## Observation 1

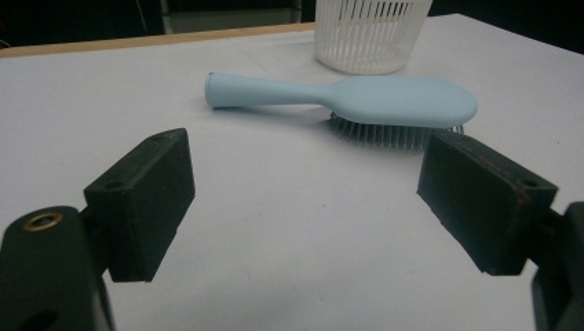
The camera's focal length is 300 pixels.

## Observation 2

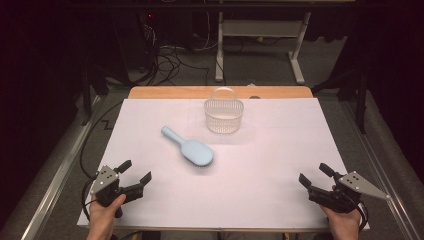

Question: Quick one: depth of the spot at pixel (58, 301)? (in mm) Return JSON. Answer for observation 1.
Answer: {"value_mm": 47}

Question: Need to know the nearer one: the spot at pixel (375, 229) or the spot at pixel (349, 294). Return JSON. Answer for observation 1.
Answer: {"value": "spot at pixel (349, 294)"}

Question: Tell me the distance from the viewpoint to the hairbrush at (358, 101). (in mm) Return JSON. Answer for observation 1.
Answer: {"value_mm": 236}

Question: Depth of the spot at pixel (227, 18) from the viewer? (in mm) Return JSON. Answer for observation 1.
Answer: {"value_mm": 1617}

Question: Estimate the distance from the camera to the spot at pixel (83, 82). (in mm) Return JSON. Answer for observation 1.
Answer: {"value_mm": 291}

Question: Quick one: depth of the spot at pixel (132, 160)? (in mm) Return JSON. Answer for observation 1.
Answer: {"value_mm": 78}

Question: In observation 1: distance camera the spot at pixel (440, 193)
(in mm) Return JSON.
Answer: {"value_mm": 96}

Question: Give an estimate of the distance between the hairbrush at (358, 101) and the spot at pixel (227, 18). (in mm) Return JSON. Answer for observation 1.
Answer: {"value_mm": 1621}

